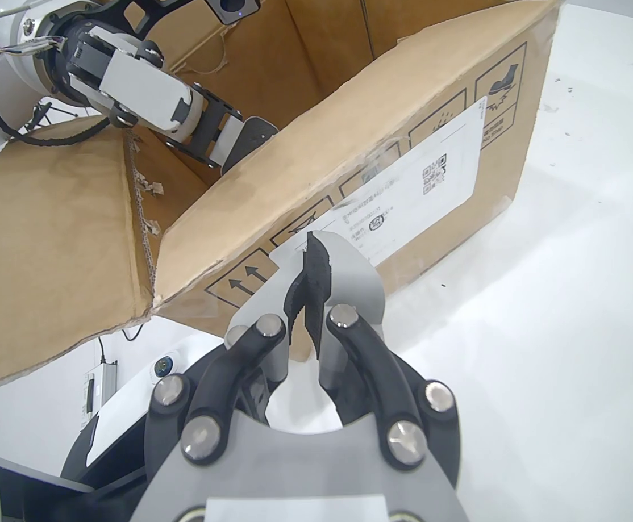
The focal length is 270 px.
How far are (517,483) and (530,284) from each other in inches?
5.25

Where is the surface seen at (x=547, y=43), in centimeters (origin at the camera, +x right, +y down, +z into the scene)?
(11.6, -10.9, 12.4)

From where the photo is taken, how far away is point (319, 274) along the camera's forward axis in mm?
108

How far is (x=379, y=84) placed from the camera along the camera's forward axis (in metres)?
0.149

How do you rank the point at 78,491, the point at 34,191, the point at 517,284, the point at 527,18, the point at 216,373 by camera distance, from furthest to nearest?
the point at 78,491 > the point at 517,284 > the point at 34,191 > the point at 527,18 > the point at 216,373

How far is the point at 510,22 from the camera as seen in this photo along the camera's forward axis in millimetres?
115

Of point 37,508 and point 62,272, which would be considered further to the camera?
point 37,508

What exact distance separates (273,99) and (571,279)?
0.379m

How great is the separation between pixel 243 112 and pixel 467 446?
0.418 meters

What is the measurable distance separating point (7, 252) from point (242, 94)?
11.87 inches

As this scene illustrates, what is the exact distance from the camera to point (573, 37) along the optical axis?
285mm

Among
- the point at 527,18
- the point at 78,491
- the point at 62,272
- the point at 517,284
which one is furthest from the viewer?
the point at 78,491

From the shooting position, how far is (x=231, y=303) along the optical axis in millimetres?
141

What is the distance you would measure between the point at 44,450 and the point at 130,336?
2.121 feet

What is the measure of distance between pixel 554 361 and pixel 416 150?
0.173m

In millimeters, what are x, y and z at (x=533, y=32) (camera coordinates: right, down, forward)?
(100, -106, 114)

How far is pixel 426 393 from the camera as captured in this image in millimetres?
72

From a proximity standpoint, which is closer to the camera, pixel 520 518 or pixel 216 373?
pixel 216 373

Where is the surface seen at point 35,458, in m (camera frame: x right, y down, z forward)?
(-1.288, 0.909, 1.110)

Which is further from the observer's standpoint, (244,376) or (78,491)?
(78,491)

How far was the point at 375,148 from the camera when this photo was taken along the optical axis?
4.65 inches

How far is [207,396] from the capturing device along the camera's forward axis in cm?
6.5

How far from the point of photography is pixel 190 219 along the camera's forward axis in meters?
0.167
